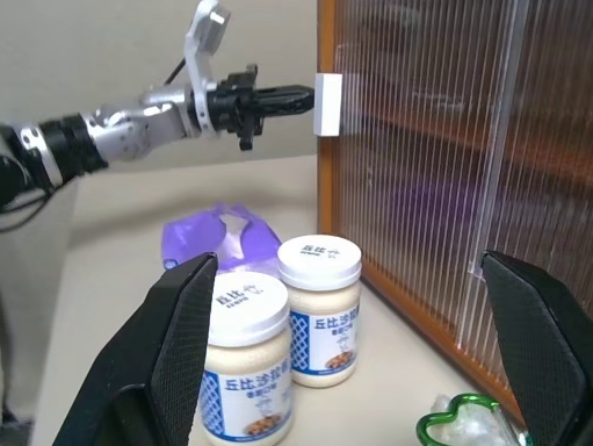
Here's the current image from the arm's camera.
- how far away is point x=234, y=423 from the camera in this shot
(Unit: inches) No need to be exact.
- about 9 in
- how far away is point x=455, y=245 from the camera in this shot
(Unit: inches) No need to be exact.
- about 11 in
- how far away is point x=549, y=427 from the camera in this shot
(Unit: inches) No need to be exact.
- about 3 in
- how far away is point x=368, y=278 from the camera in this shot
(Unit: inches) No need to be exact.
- about 16 in
